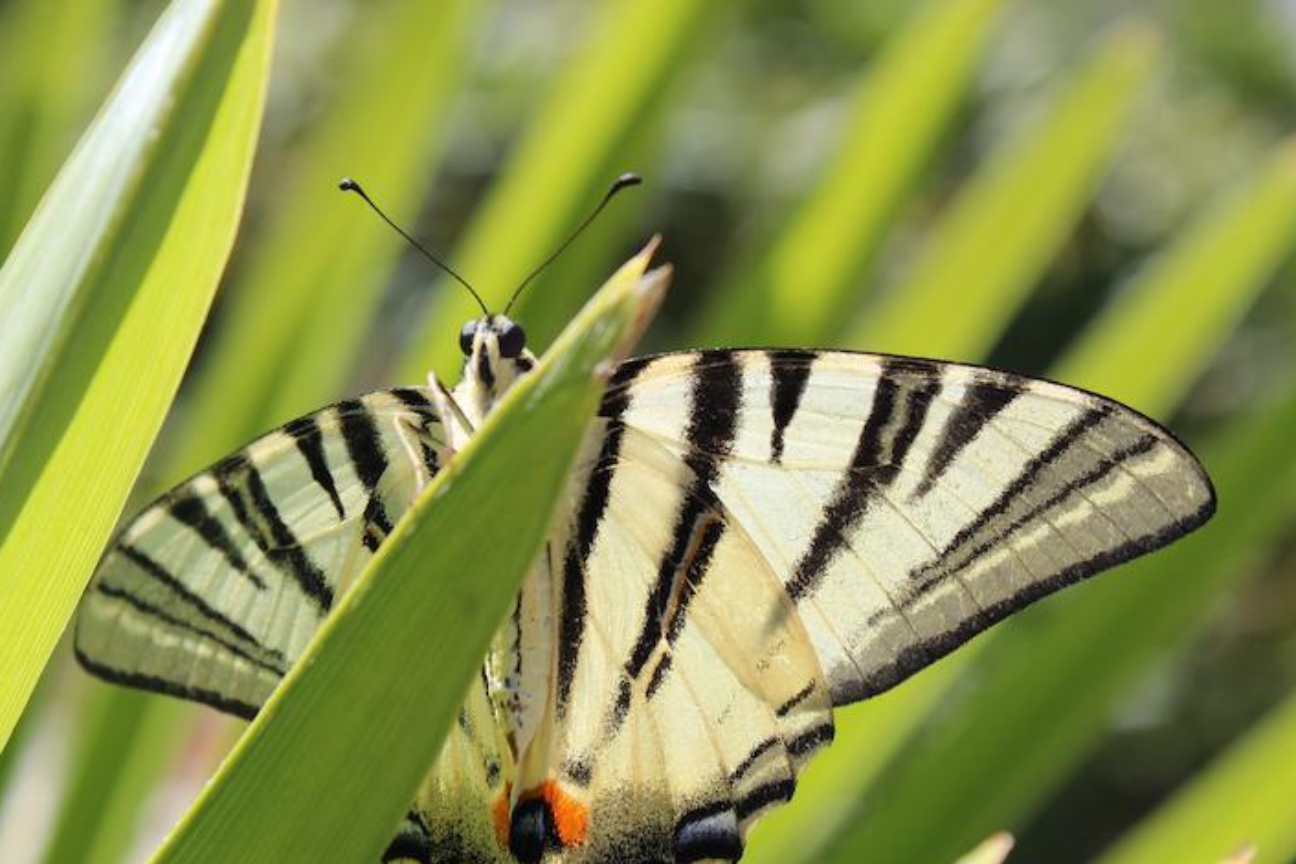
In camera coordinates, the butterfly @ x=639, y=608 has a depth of 0.17 m.
